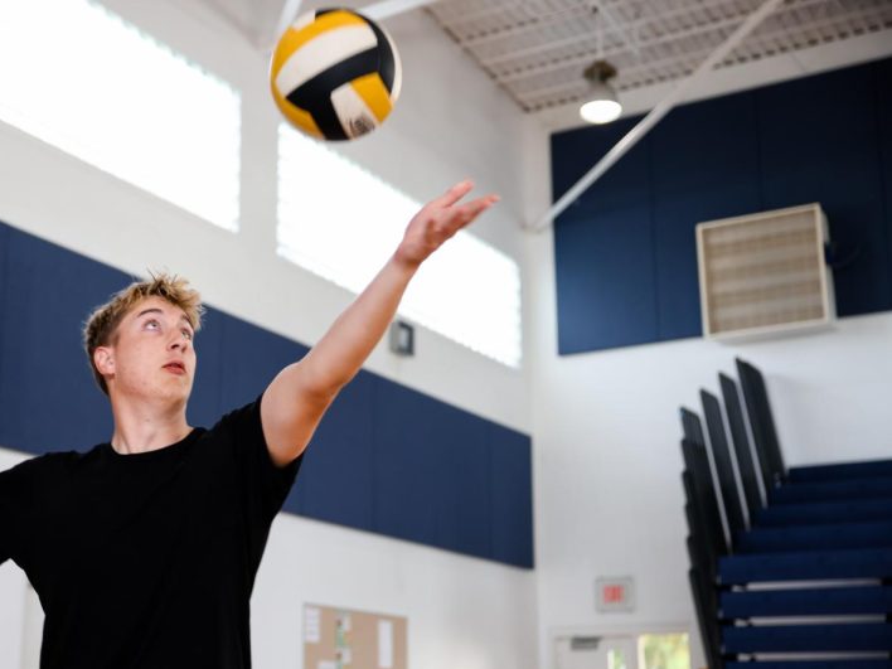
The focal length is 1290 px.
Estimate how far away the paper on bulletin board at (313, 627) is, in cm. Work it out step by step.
Opposite edges: (312, 606), (312, 643)
Physical span ~ 27.9 cm
Span in pixels = 643 - 606 = 37 px
Depth = focal length * physical span / span in pixels = 1290 * 27.9 / 37 = 972.7 cm
